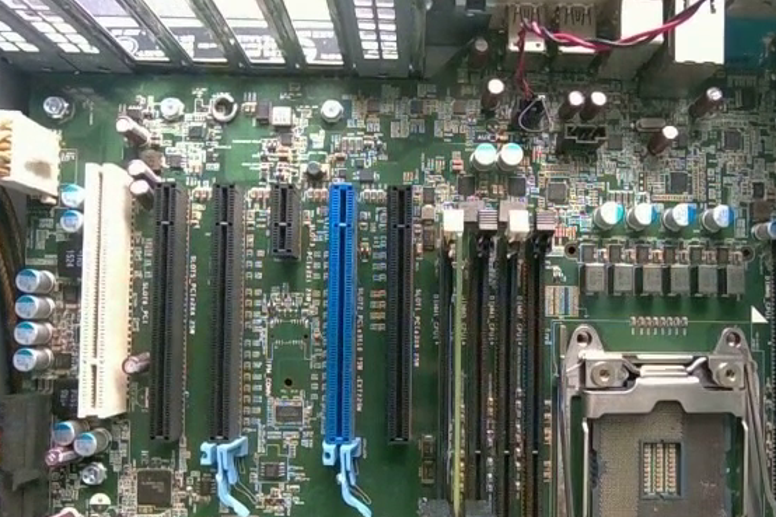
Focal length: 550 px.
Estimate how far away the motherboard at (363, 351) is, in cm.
20.2
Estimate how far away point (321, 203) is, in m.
0.20
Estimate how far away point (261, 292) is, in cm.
20.4
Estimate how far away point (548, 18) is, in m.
0.19
